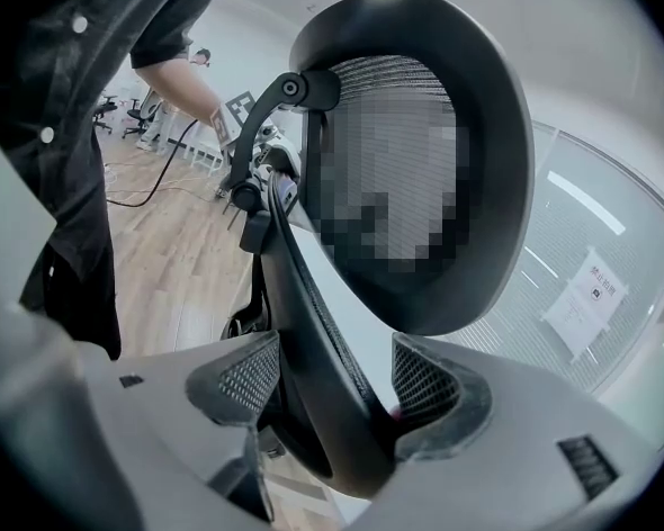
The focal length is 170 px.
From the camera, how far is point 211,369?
5.7 cm

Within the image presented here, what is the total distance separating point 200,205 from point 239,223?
17.99 inches

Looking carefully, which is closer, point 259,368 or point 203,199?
point 259,368

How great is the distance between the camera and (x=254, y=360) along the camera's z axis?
8.2 centimetres

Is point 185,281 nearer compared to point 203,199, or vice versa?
point 185,281

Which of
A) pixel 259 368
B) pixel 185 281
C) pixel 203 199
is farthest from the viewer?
pixel 203 199

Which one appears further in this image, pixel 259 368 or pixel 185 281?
pixel 185 281

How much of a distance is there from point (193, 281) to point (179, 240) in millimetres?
423

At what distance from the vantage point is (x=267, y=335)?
0.10 meters

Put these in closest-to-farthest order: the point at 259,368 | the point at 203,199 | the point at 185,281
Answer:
the point at 259,368 → the point at 185,281 → the point at 203,199

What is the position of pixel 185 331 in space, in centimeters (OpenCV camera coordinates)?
(-78.1, 35.8, 71.8)

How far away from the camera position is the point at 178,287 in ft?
2.78

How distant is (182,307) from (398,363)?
1153 millimetres

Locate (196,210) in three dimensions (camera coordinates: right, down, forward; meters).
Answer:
(-1.334, -0.520, 1.369)

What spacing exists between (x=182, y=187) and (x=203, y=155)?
84.1 centimetres

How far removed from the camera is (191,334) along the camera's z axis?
2.400 feet

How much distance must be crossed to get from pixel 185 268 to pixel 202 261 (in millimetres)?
143

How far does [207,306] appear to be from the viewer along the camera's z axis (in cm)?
89.8

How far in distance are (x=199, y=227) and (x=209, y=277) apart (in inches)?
22.53

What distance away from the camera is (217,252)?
1.23m

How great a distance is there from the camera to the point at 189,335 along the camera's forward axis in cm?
71.9

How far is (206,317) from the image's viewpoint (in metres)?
0.85

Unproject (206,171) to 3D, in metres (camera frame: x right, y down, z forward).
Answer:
(-1.840, -1.346, 1.952)
